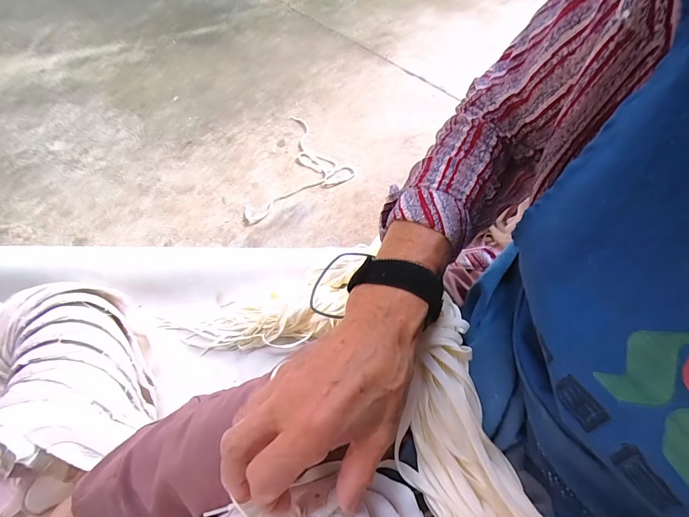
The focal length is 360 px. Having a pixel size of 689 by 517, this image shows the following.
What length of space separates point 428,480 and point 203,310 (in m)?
0.547

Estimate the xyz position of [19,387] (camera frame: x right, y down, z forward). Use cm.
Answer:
(-40.2, 15.9, 44.0)

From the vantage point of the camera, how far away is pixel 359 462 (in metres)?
0.209

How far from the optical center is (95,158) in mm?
1026

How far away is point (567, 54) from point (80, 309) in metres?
0.652

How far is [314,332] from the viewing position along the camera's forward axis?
659mm

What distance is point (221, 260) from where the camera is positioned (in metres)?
0.739

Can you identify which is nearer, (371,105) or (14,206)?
(14,206)

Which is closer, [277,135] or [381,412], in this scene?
[381,412]

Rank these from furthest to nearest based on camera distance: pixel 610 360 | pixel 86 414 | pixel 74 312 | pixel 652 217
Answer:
1. pixel 74 312
2. pixel 86 414
3. pixel 610 360
4. pixel 652 217

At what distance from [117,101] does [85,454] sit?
4.068ft

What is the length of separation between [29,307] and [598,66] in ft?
2.423

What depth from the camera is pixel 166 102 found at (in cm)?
125.7

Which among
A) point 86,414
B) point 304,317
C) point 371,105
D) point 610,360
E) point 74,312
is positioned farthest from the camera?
point 371,105

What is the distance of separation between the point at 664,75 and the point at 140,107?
1418 millimetres

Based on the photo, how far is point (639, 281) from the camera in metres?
0.183

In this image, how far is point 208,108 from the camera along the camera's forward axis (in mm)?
1249

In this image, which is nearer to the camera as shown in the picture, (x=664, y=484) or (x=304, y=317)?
(x=664, y=484)

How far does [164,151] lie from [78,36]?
1168 millimetres

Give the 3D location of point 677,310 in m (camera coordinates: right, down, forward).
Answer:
(0.162, 0.025, 0.172)

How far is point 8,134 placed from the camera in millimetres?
1080

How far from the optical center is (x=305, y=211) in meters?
0.918

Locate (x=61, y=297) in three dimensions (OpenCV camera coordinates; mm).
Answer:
(-446, 62, 560)
